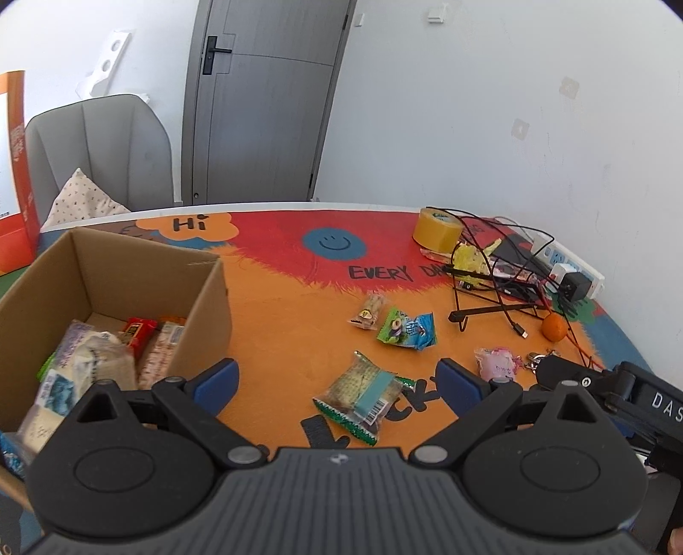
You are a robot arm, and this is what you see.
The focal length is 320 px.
Q: Find how much deeper the spot at [436, 165] is than the point at [278, 324] in this image. Roughly is fine.
A: Roughly 71 cm.
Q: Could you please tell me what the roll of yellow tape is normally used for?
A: Sealing boxes and packages
Q: I want to know how far the crinkly green-edged snack packet at [361, 397] is from the camera. Roughly is fine.
A: 24 cm.
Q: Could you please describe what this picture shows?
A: A black gripper faces a colourful printed table holding an open cardboard box of packaged items, some small packets, a roll of yellow tape and a tangle of black cables, with a grey chair and a door behind.
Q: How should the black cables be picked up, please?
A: Lift them slowly and untangle them gently, without pulling hard on the connectors.
